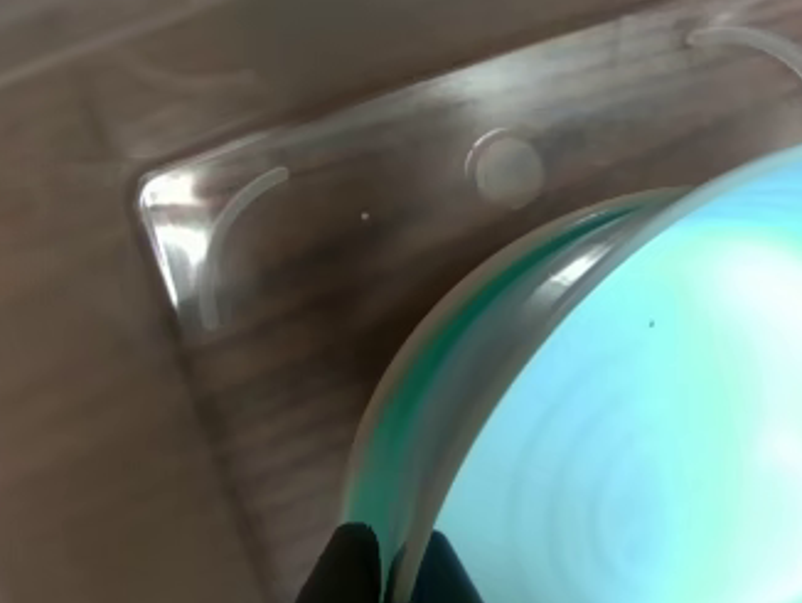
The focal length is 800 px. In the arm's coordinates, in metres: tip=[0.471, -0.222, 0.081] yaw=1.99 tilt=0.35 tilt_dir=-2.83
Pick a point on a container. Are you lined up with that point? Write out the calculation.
Container: pixel (102, 200)
Spot straight below the gripper: (377, 392)
Offset right in the picture: about -0.060 m
Offset up in the picture: about 0.041 m
Picture right, in the arm's axes = (cos(yaw), sin(yaw)) = (cos(1.99), sin(1.99)) = (-0.407, 0.913)
Picture up, in the arm's axes = (-sin(yaw), cos(yaw)) = (-0.913, -0.407)
Move = offset right * picture right + offset up * picture up = -0.060 * (-0.407, 0.913) + 0.041 * (-0.913, -0.407) = (-0.013, -0.071) m
Goal = tip + move = (0.471, -0.222) + (-0.013, -0.071) = (0.458, -0.293) m
Length of the move = sqrt((-0.013)^2 + (-0.071)^2) = 0.072 m
Lined up (within 0.02 m)? 0.072 >= 0.02, so no
